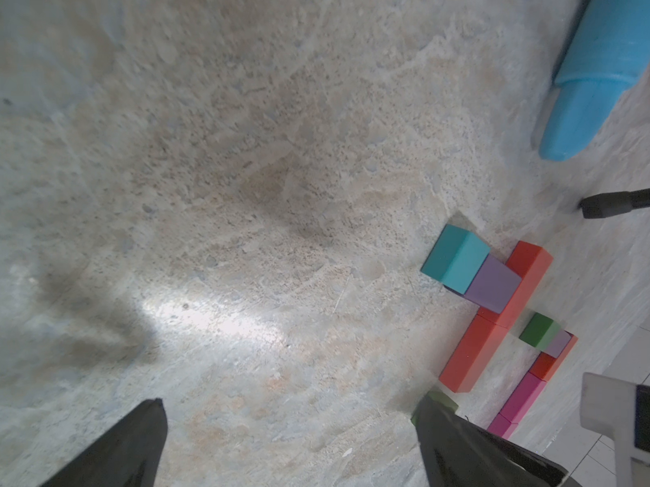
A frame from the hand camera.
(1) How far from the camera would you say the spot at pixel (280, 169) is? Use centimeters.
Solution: 10.1 centimeters.
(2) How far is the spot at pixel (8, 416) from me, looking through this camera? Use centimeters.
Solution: 7.5 centimeters.
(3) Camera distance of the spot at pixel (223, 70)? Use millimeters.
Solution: 81 millimeters.
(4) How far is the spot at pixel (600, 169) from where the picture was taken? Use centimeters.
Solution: 24.9 centimeters.
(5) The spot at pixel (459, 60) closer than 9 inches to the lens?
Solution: Yes.
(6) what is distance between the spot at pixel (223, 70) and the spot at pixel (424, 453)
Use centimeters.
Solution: 12.8 centimeters.
